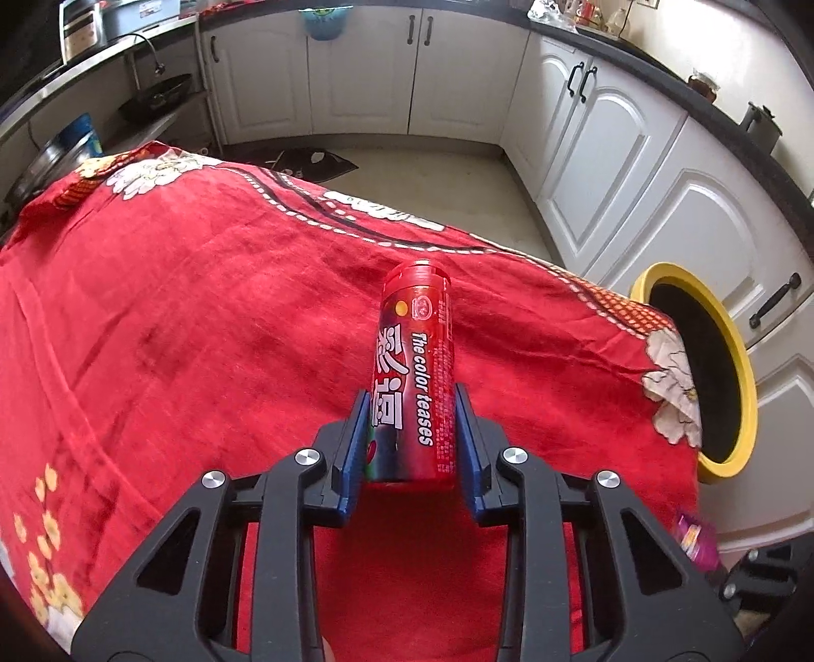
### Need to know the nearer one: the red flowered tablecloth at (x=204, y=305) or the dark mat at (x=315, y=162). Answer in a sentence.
Depth-wise, of the red flowered tablecloth at (x=204, y=305) and the dark mat at (x=315, y=162), the nearer is the red flowered tablecloth.

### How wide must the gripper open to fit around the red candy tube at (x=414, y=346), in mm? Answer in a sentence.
The physical width of the red candy tube at (x=414, y=346) comes out to 28 mm.

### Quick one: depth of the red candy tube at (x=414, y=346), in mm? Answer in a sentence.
Seen from the camera, the red candy tube at (x=414, y=346) lies at a depth of 107 mm.

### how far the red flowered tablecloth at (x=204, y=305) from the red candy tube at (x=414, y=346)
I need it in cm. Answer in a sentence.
The segment joining the red flowered tablecloth at (x=204, y=305) and the red candy tube at (x=414, y=346) has a length of 10.5 cm.

